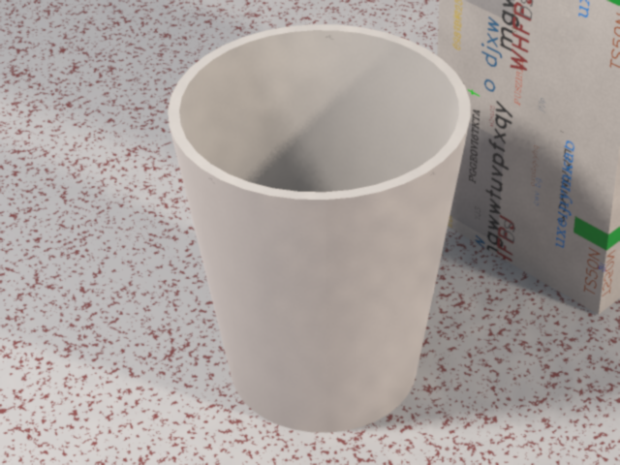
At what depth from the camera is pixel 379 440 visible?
482mm

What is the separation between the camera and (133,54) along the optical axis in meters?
0.640

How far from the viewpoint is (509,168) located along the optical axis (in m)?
0.518

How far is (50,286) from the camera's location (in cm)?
53.6

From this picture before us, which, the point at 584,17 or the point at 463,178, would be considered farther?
the point at 463,178

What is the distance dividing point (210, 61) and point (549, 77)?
0.330ft

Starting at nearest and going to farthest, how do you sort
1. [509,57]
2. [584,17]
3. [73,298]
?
1. [584,17]
2. [509,57]
3. [73,298]

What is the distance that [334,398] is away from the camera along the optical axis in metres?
0.473

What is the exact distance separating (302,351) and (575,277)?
0.107 metres

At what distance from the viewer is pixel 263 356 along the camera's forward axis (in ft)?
1.529

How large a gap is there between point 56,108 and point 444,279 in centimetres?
16.8

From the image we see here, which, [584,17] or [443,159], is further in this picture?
[584,17]

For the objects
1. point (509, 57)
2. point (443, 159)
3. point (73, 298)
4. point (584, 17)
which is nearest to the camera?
point (443, 159)

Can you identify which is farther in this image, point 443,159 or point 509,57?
point 509,57

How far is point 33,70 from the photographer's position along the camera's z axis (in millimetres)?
633

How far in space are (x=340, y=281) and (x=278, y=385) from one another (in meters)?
0.050

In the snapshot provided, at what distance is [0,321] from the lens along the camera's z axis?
52.4cm

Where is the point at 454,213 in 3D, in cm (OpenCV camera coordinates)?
(4.8, -0.6, 54.9)

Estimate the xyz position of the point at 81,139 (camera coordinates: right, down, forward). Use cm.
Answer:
(-8.2, -3.4, 59.8)

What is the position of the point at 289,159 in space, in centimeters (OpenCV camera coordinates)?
(-0.6, -2.2, 49.4)

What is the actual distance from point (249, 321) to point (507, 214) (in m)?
0.111

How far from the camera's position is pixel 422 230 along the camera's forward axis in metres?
0.438

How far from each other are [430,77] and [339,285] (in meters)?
0.067
